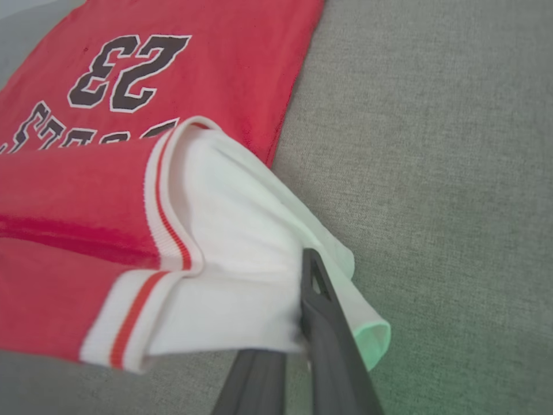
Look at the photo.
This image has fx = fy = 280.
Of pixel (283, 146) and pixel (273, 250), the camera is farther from pixel (283, 146).
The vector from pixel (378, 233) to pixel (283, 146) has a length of eight centimetres.
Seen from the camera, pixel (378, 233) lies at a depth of fourteen centimetres.
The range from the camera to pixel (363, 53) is nineteen centimetres.
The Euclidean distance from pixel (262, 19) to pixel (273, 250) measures twenty-one centimetres.
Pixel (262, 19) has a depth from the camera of twenty-three centimetres.
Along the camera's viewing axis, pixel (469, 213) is fourteen centimetres out.
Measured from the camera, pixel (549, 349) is eleven centimetres away.
